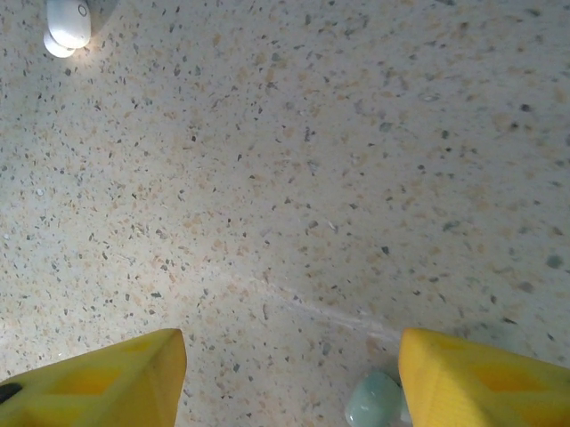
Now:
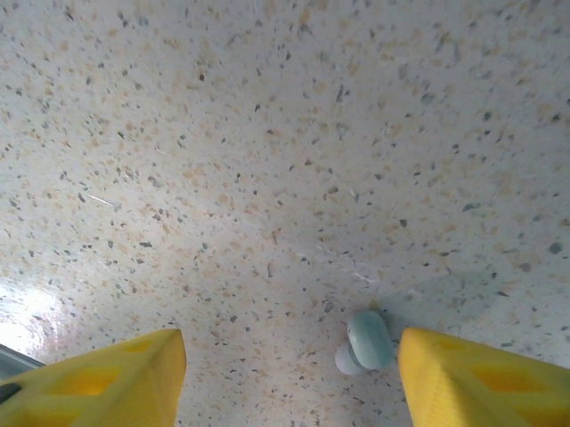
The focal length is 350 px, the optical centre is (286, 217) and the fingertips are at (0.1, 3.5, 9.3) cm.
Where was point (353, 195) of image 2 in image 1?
[332, 227]
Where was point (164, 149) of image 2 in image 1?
[167, 204]
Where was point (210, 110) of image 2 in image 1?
[202, 165]
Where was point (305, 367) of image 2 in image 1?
[312, 422]
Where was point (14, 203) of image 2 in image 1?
[55, 265]
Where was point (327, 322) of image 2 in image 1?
[327, 366]
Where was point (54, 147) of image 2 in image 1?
[85, 213]
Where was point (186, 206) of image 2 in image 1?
[187, 254]
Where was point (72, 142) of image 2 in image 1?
[98, 207]
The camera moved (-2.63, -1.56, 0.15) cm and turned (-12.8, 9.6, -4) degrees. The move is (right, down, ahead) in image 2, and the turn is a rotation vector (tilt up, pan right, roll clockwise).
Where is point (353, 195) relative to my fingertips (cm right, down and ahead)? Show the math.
In image 1: (332, 227)
Lens distortion: small
With the camera's turn undone = (332, 227) rotated by (12.8, -9.6, 4) degrees = (275, 149)
Parallax in x = 275 - 353 = -78 px
Pixels from centre = 275 - 286 = -11 px
Depth = (focal length * move right - pixels from centre * move ahead) / parallax = (350 * (-2.63) - (-11) * 0.15) / (-78) = (-920.5 - (-1.65)) / (-78) = -918.85 / (-78) = 11.8 cm
Right of the camera = (x - centre x) * depth / focal length = (353 - 286) * 11.8 / 350 = 2.3 cm
Down from the camera = (y - centre y) * depth / focal length = (195 - 217) * 11.8 / 350 = -0.7 cm
From the fingertips = (right, down, depth) - fingertips = (2.3, -0.7, 11.8) - (0.1, 3.5, 9.3) = (2.2, -4.2, 2.5) cm
Would the fingertips close on that exact spot? no
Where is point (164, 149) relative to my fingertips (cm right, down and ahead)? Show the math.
In image 1: (167, 204)
Lens distortion: small
With the camera's turn undone = (167, 204) rotated by (12.8, -9.6, 4) degrees = (95, 108)
Parallax in x = 95 - 164 = -69 px
Pixels from centre = 95 - 286 = -191 px
Depth = (focal length * move right - pixels from centre * move ahead) / parallax = (350 * (-2.63) - (-191) * 0.15) / (-69) = (-920.5 - (-28.65)) / (-69) = -891.85 / (-69) = 12.9 cm
Right of the camera = (x - centre x) * depth / focal length = (164 - 286) * 12.9 / 350 = -4.5 cm
Down from the camera = (y - centre y) * depth / focal length = (149 - 217) * 12.9 / 350 = -2.5 cm
From the fingertips = (right, down, depth) - fingertips = (-4.5, -2.5, 12.9) - (0.1, 3.5, 9.3) = (-4.6, -6.0, 3.6) cm
Would the fingertips close on that exact spot? no
